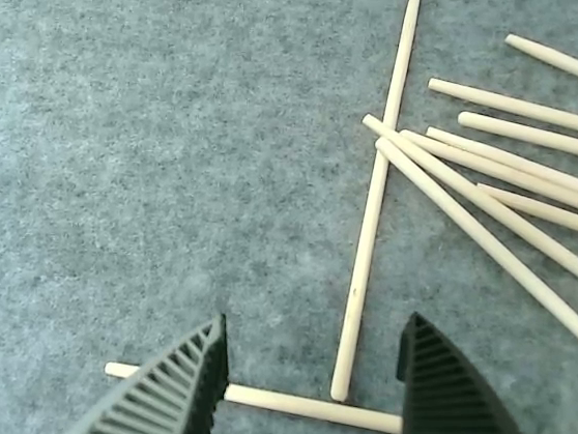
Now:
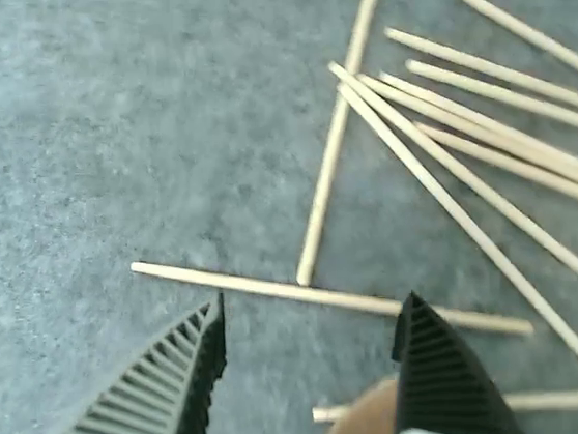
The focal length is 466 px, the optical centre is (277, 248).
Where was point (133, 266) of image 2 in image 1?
[108, 368]
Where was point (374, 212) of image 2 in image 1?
[430, 297]
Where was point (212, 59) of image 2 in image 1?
[223, 119]
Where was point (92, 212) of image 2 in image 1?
[65, 296]
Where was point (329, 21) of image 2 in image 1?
[361, 74]
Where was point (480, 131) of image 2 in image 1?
[563, 192]
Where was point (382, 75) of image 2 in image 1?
[428, 130]
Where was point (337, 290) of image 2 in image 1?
[385, 406]
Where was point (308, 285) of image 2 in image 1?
[344, 401]
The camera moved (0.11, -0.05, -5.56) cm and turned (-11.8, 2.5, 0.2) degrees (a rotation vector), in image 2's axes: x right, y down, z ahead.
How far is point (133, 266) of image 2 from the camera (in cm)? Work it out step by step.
Match in image 1: (108, 368)
Lens distortion: small
Without the rotation = (108, 368) rotated by (11.8, -2.5, -0.2) degrees = (90, 271)
Disparity in x = 90 − 133 = -43 px
Pixels from centre = 90 − 277 = -187 px
Depth = (focal length × move right − pixels from centre × move ahead) ÷ disparity = (466 × 0.11 − (-187) × (-5.56)) ÷ (-43) = (51.26 − 1039.72) ÷ (-43) = -988.46 ÷ (-43) = 23.0 cm
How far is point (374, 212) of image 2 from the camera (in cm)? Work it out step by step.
Match in image 1: (430, 297)
Lens distortion: small
Without the rotation = (430, 297) rotated by (11.8, -2.5, -0.2) degrees = (408, 200)
Disparity in x = 408 − 374 = 34 px
Pixels from centre = 408 − 277 = 131 px
Depth = (focal length × move right − pixels from centre × move ahead) ÷ disparity = (466 × 0.11 − 131 × (-5.56)) ÷ 34 = (51.26 − (-728.36)) ÷ 34 = 779.62 ÷ 34 = 22.9 cm
